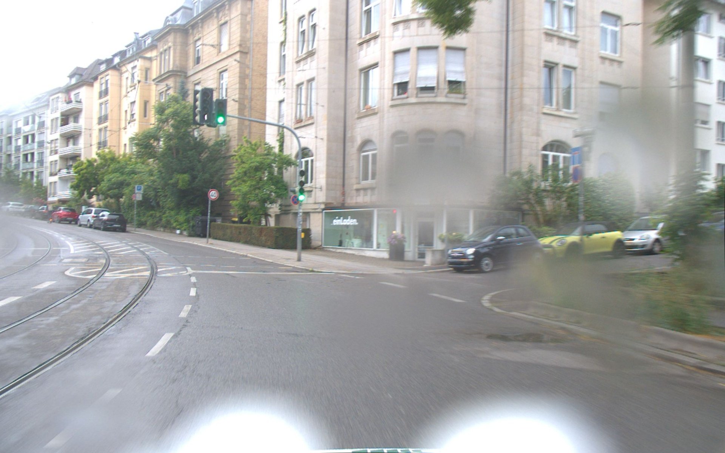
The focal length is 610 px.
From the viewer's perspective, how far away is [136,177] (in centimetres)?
5735

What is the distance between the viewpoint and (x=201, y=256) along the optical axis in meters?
27.1

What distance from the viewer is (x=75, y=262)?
2237 cm

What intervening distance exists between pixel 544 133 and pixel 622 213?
516 centimetres

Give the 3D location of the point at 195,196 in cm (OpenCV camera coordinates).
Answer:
(-1261, -184, 4439)

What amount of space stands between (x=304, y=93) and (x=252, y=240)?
8.93 meters

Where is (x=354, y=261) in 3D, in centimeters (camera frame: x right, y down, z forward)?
(-60, 161, 2643)

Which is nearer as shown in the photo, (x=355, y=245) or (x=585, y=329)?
(x=585, y=329)

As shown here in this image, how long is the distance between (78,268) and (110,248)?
35.1 feet

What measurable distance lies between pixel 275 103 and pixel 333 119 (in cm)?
973

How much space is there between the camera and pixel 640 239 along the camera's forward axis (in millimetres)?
24297

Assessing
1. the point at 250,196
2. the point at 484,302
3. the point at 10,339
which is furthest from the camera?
the point at 250,196

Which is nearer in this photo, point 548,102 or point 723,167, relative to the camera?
point 548,102

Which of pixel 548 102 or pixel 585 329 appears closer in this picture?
pixel 585 329

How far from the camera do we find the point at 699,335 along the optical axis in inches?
312

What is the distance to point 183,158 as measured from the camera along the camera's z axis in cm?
4582

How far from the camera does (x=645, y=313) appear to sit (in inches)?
348

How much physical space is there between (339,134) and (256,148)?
7.36m

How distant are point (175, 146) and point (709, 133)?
38750 mm

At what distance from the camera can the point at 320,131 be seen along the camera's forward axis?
110 feet

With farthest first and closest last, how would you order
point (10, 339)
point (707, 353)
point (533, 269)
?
point (533, 269), point (10, 339), point (707, 353)

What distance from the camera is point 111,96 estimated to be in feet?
224

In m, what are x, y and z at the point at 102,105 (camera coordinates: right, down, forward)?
(-31.05, -13.08, 71.09)
